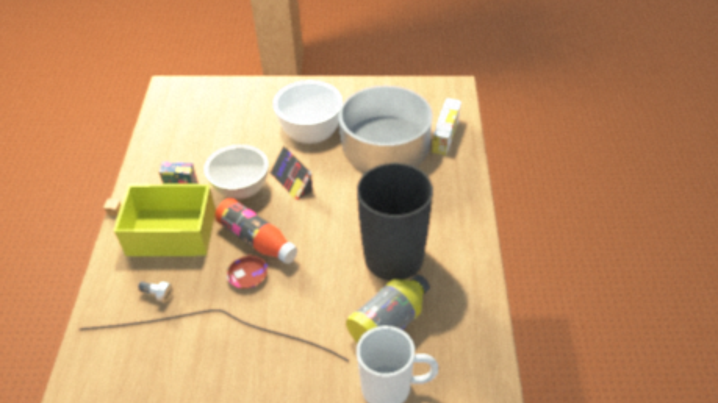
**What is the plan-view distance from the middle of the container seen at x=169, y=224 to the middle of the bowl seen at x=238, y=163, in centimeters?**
14

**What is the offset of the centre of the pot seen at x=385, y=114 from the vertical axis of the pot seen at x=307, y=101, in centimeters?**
15

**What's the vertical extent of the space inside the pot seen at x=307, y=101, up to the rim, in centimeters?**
6

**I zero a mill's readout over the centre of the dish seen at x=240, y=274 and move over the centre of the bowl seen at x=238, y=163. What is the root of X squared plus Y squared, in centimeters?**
20

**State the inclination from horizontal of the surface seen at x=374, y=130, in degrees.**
0

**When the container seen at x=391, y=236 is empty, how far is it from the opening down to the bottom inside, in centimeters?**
15

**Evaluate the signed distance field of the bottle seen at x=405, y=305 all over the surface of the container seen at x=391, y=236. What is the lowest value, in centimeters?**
2

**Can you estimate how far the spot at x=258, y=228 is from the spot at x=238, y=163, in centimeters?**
19

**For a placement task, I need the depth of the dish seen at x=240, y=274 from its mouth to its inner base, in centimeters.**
1

